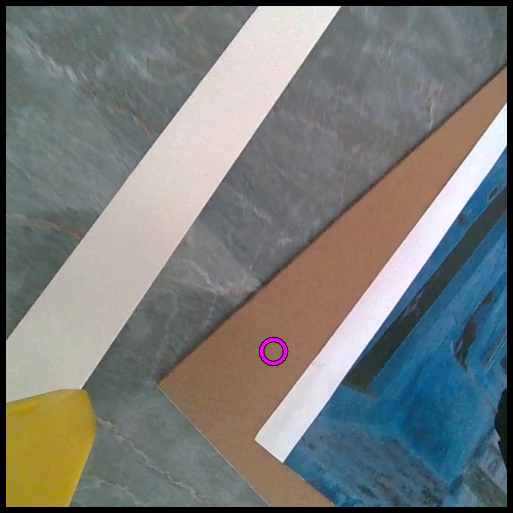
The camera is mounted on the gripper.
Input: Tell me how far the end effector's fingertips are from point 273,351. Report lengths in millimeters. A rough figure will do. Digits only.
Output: 63
